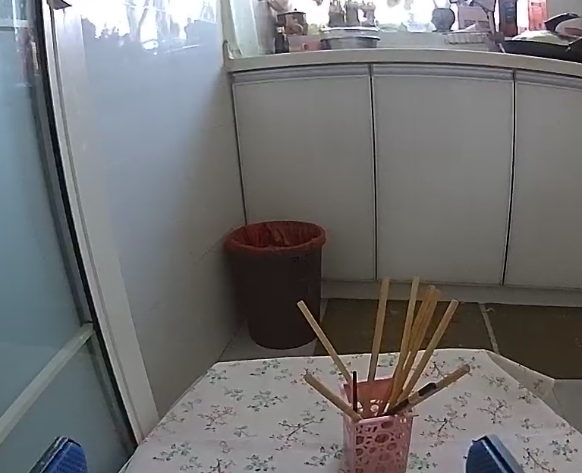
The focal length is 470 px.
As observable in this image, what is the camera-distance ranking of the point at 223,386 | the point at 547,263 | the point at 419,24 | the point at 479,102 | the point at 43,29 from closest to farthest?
the point at 43,29 < the point at 223,386 < the point at 479,102 < the point at 547,263 < the point at 419,24

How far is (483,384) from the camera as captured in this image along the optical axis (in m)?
0.632

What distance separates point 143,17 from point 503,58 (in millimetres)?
898

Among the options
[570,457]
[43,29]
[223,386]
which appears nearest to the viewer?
[43,29]

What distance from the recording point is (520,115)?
1163mm

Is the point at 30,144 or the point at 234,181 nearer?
the point at 30,144

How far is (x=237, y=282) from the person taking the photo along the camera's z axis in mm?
1332

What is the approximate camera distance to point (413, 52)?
116.7 centimetres

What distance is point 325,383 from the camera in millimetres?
671

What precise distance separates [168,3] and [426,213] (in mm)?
889

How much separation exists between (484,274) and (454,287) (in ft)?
0.350

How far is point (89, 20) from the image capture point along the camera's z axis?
2.174 ft

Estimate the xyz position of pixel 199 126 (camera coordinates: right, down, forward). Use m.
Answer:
(-0.219, -0.272, 1.107)

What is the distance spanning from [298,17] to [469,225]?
3.444 ft

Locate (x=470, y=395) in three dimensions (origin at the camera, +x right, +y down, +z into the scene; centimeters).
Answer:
(26.2, 22.3, 61.5)

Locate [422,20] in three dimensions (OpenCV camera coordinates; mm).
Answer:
(518, -878, 1687)

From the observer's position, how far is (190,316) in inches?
41.63

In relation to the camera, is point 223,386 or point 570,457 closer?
point 570,457

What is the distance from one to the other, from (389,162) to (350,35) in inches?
24.27

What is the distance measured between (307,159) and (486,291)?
2.240ft

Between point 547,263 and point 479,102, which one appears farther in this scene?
point 547,263

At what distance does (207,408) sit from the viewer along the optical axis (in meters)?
0.643

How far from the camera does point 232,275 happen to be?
1331mm
